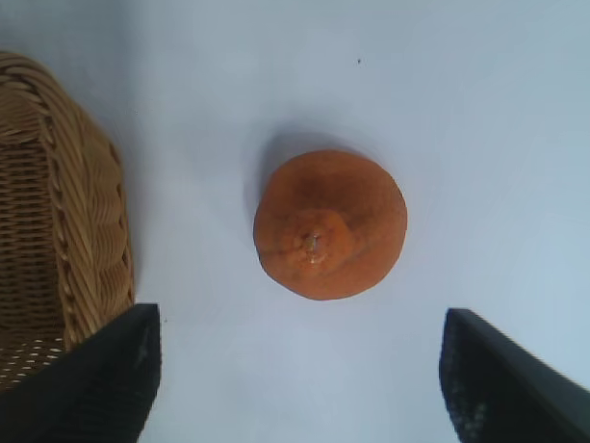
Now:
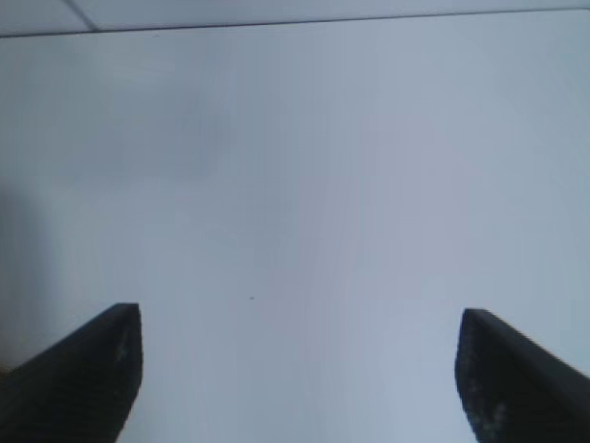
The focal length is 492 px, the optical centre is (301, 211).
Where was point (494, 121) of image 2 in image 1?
out of view
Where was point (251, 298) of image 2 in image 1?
[369, 59]
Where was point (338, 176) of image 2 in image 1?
out of view
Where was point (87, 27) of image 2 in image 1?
out of view
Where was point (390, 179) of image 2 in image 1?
out of view
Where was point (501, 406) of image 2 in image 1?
on the gripper
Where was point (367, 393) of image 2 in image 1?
[502, 178]
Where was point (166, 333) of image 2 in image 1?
[270, 96]
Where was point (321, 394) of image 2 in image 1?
[446, 175]
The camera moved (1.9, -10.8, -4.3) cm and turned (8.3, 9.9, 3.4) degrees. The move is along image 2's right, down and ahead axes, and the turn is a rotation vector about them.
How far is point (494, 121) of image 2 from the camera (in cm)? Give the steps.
Same point in image 1: out of view, so can't triangulate
Depth: about 36.4 cm
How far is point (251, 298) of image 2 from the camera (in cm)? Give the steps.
Same point in image 1: (369, 59)
Lens distortion: small
Corrected for the turn = (369, 59) rotated by (-8.3, -9.9, -3.4) degrees = (276, 134)
Shift in y = 134 - 298 = -164 px
Pixels from centre = 134 - 211 = -77 px
Depth = (focal length * move down - pixels from centre * move ahead) / shift = (492 * (-10.8) - (-77) * (-4.3)) / (-164) = (-5313.6 - 331.1) / (-164) = -5644.7 / (-164) = 34.4 cm
